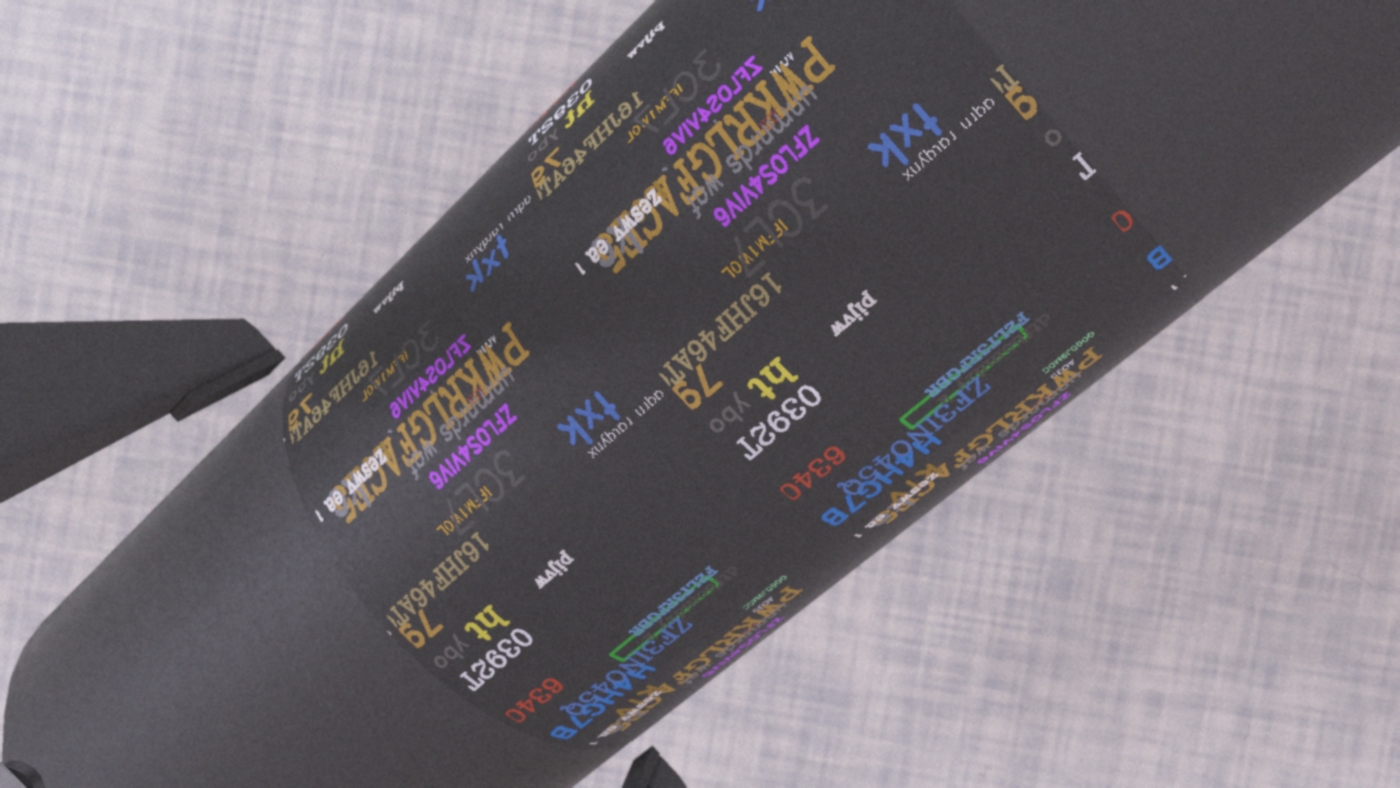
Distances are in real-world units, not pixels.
Between the point at (995,322) and the point at (379,294), the distance is 9.5 centimetres.
The depth of the point at (292,437) is 20.3 centimetres.
The point at (786,5) sits 16.9 centimetres from the camera.
The photo places the point at (981,184) at a depth of 16.1 centimetres.
The photo places the point at (995,322) at a depth of 17.0 centimetres.
